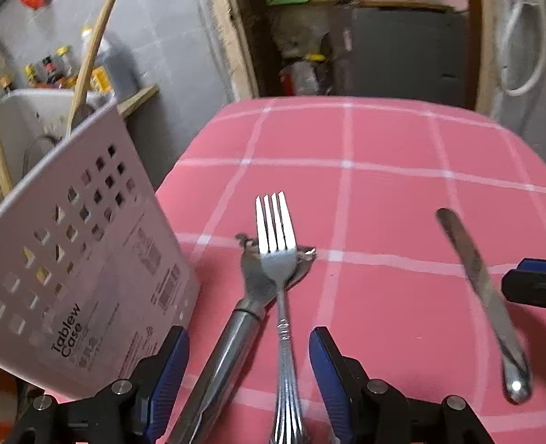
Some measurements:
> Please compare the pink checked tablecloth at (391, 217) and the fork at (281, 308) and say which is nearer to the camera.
the fork
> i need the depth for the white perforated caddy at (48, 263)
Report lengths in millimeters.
around 77 millimeters
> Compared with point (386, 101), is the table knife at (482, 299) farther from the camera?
nope
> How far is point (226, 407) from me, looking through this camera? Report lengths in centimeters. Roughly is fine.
around 12 centimeters
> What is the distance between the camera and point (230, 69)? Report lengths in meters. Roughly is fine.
around 0.66 meters
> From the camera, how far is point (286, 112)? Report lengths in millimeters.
around 337 millimeters
